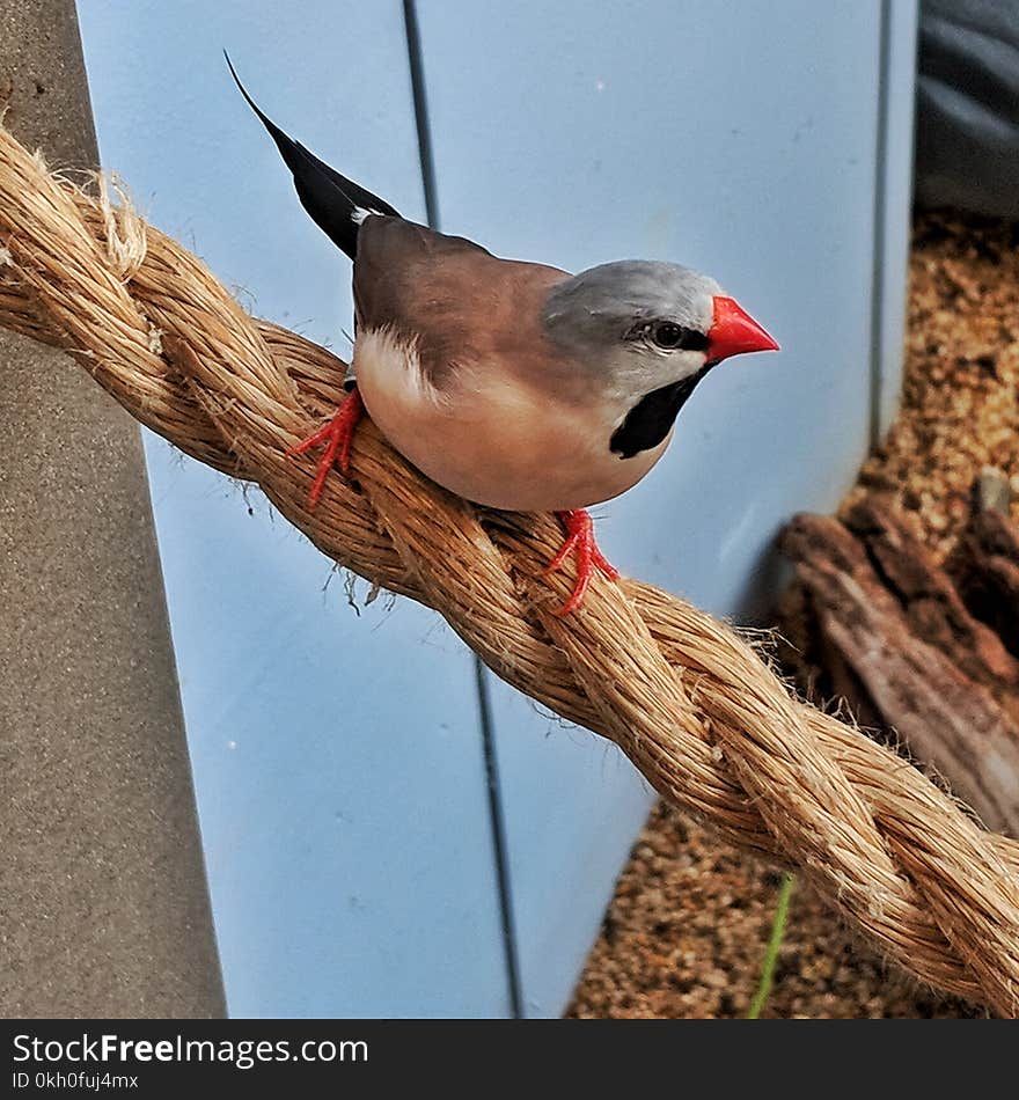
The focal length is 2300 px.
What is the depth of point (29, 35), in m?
0.382
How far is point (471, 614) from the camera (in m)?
0.344
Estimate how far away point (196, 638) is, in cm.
45.5
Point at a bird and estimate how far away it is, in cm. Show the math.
Location: (511, 361)
Endpoints: (228, 65), (673, 431)
Size in the image = sqrt((673 - 228)^2 + (431 - 65)^2) = 576 px
Real size ≈ 8.6 cm
Distance from the camera = focal length * real size / size in the image = 2300 * 8.6 / 576 = 34.3 cm
